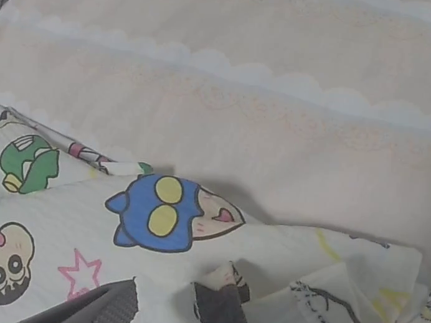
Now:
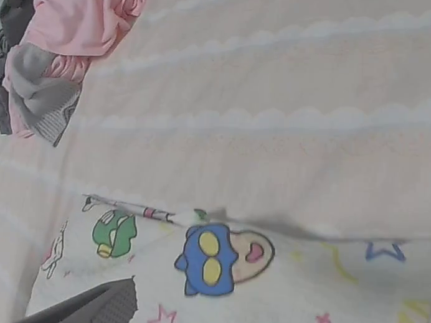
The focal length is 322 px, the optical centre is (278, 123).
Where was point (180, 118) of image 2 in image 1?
[138, 41]
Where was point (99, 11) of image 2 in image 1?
out of view
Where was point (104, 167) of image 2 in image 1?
[30, 76]
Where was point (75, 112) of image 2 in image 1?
[9, 1]
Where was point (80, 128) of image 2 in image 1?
[10, 22]
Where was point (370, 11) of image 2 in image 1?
out of view
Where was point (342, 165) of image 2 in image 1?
[332, 155]
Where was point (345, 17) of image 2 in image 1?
out of view
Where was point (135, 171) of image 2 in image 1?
[68, 92]
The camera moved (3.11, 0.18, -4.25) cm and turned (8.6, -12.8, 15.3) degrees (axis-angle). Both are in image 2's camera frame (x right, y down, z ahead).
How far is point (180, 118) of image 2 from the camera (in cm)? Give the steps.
In image 1: (138, 41)
Lens distortion: too large to triangulate
Depth ≈ 28.2 cm
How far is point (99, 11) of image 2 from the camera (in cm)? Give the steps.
In image 1: out of view, so can't triangulate
Depth ≈ 39.8 cm
